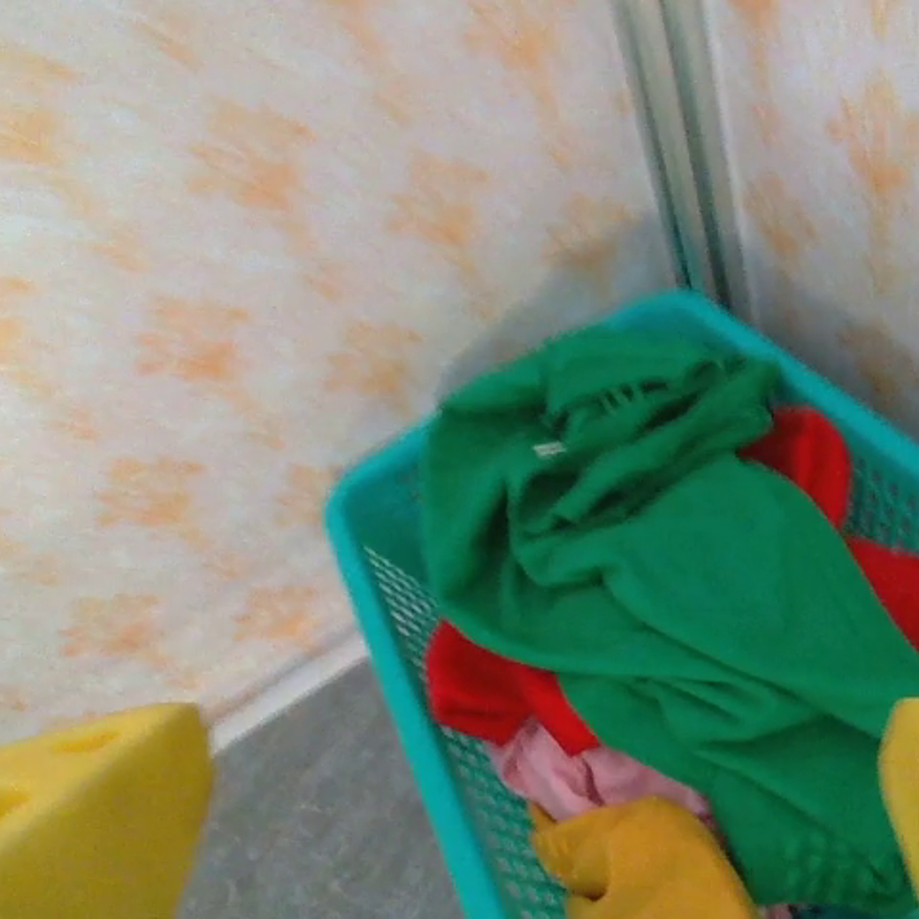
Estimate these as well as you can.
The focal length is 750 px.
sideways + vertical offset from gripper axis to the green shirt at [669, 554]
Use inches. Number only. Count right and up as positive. 1.9, -3.5
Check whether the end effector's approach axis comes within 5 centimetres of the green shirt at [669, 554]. no
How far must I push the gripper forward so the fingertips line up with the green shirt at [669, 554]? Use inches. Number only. 6.9
